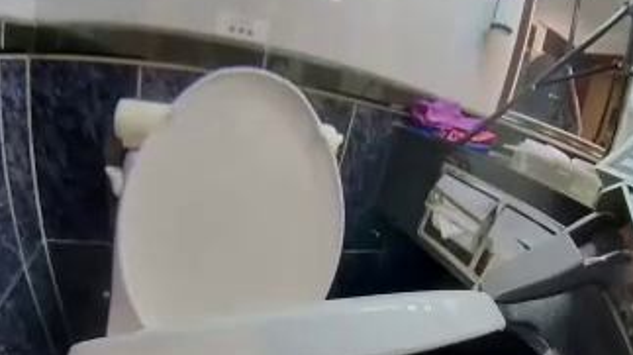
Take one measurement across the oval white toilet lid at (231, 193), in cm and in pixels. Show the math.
Real span ≈ 33.5 cm
Opposite edges: (120, 213), (338, 174)
Span in the image = sqrt((338 - 120)^2 + (213 - 174)^2) = 221 px
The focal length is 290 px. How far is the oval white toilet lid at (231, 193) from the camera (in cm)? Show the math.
Distance = focal length * real span / span in the image = 290 * 33.5 / 221 = 44.0 cm
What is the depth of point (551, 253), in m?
0.162
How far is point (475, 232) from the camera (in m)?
0.484
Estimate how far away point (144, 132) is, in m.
0.481
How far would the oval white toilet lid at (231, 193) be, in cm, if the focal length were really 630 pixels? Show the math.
Distance = focal length * real span / span in the image = 630 * 33.5 / 221 = 95.5 cm
